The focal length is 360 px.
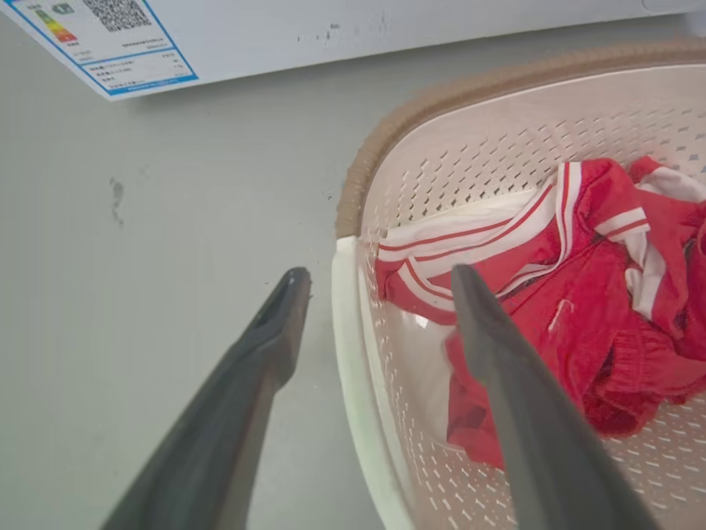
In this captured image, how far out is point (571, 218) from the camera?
25.4 cm

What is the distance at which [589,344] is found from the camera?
0.234 metres

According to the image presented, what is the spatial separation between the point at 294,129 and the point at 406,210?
6.04 inches

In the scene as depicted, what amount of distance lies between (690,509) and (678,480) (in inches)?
0.81

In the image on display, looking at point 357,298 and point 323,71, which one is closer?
point 357,298

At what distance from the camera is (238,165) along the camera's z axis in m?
0.342

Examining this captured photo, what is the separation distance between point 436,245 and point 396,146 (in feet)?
0.365

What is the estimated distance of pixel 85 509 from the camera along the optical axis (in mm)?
308

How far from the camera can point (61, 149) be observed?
355 mm

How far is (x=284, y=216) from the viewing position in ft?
1.088

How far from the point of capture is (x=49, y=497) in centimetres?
31.1

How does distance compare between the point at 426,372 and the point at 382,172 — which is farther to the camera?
the point at 426,372

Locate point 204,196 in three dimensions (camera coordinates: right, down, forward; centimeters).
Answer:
(-13.4, -6.3, 33.9)

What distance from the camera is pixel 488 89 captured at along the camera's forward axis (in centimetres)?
18.4

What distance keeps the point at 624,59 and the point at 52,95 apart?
48.3cm

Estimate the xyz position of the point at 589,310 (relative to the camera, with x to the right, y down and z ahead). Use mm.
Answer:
(167, 32, 239)

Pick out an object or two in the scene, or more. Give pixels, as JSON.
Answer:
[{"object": "basket", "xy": [481, 82]}]

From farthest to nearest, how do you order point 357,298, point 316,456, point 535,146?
1. point 316,456
2. point 535,146
3. point 357,298
